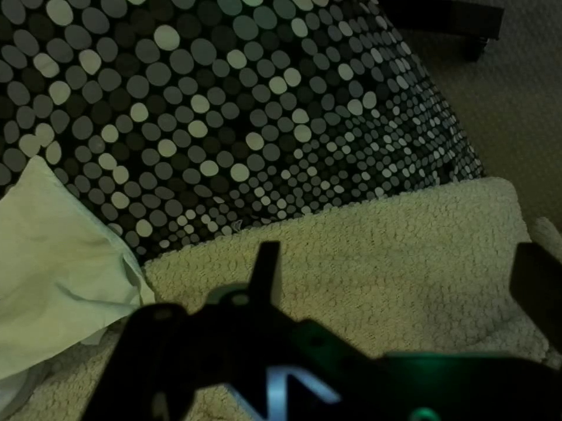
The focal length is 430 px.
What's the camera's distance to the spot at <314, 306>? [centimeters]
50.8 centimeters

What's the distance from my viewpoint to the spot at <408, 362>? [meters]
0.094 meters

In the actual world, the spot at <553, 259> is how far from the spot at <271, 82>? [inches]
17.1 inches

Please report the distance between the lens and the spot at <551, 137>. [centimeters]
108.9 centimeters

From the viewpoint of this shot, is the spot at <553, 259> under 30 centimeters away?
yes

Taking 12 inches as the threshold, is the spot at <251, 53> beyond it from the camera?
yes

